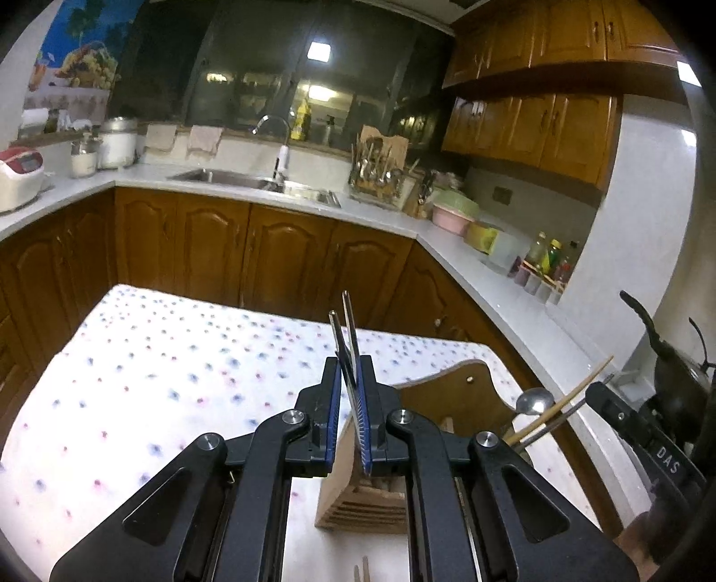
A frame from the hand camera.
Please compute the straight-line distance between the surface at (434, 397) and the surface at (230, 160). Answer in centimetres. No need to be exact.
About 162 centimetres.

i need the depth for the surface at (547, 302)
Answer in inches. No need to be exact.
About 30 inches.

